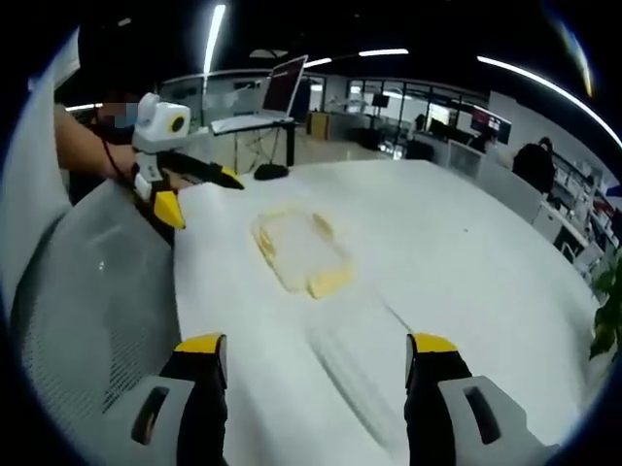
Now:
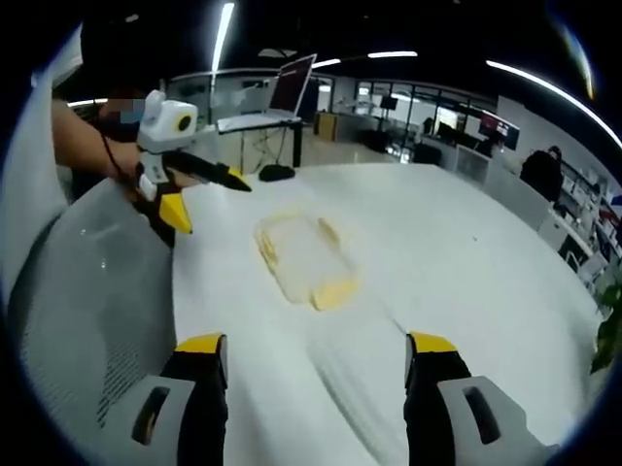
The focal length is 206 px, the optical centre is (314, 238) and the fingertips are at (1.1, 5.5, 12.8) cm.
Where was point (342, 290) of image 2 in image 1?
[338, 279]
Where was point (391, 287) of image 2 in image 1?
[385, 278]
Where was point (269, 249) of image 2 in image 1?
[267, 242]
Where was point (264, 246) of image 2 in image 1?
[262, 240]
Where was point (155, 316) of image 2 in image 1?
[159, 313]
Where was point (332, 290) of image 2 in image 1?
[328, 279]
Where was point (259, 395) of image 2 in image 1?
[258, 393]
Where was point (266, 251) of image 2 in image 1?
[264, 245]
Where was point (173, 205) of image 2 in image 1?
[167, 202]
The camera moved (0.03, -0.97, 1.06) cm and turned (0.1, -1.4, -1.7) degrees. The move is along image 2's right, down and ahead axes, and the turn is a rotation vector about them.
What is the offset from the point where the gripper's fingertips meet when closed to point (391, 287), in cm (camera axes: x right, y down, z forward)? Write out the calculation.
Same point in image 1: (385, 278)
Lens distortion: small
Corrected for the turn = (385, 278) rotated by (-0.1, 1.4, 1.7) degrees = (389, 281)
Parallax in y = 281 − 287 = -6 px, too small to triangulate
Depth by eye ≈ 26.9 cm
Right of the camera ≈ 10.7 cm
Down from the camera ≈ 7.0 cm
From the fingertips = (right, down, depth) − fingertips = (10.7, 7.0, 26.9) − (1.1, 5.5, 12.8) = (9.6, 1.5, 14.1) cm
Would the fingertips close on that exact spot? no
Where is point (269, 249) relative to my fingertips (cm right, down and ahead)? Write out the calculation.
Same point in image 1: (267, 242)
Lens distortion: small
Corrected for the turn = (267, 242) rotated by (-0.1, 1.4, 1.7) degrees = (272, 241)
Parallax in y = 241 − 249 = -8 px, too small to triangulate
Depth by eye ≈ 27.3 cm
Right of the camera = (x − centre x) × depth ÷ focal length = (269 − 314) × 27.3 ÷ 206 = -6.0 cm
Down from the camera = (y − centre y) × depth ÷ focal length = (249 − 238) × 27.3 ÷ 206 = 1.5 cm
From the fingertips = (right, down, depth) − fingertips = (-6.0, 1.5, 27.3) − (1.1, 5.5, 12.8) = (-7.1, -4.0, 14.5) cm
Would the fingertips close on that exact spot? no
